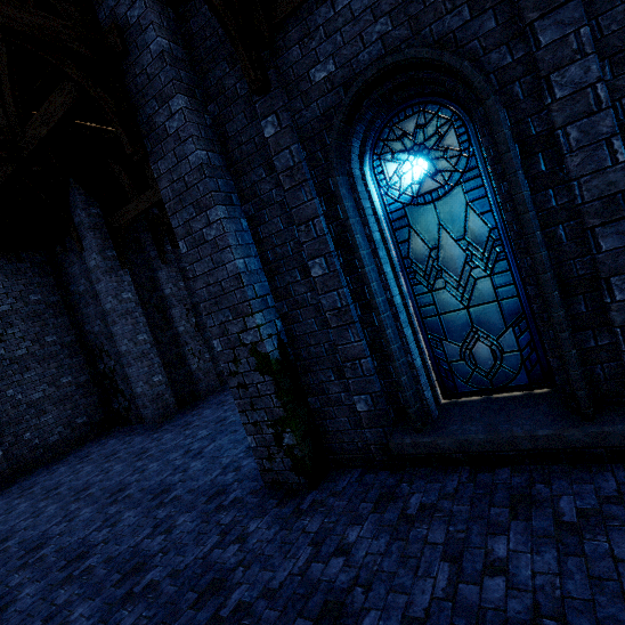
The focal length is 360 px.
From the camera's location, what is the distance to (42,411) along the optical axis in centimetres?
1256

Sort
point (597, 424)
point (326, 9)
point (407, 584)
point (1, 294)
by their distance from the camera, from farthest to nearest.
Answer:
point (1, 294) → point (326, 9) → point (597, 424) → point (407, 584)

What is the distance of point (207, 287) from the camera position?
17.5ft

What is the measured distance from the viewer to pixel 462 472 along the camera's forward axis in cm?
446

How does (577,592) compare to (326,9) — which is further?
(326,9)

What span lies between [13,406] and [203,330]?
6391 mm

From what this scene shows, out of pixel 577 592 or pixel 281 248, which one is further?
pixel 281 248

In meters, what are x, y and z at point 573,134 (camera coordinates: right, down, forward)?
(2.38, -1.63, 3.23)

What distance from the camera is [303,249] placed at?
4895 millimetres

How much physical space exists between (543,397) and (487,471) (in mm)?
1084

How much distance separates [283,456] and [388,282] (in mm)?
2947

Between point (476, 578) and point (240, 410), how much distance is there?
11.8ft

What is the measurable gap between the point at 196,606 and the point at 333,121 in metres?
5.54

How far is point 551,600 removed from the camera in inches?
106

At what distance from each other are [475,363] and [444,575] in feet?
7.62

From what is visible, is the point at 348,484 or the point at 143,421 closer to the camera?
the point at 348,484

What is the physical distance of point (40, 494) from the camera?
9280 mm

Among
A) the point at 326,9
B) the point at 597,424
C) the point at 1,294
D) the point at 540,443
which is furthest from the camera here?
the point at 1,294

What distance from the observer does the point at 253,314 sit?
502 centimetres

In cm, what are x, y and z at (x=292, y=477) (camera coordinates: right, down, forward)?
(-28, 237, 537)

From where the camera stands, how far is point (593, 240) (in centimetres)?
334

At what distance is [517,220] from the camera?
361 centimetres

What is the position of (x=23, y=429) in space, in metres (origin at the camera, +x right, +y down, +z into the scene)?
(-9.26, 3.72, 12.03)
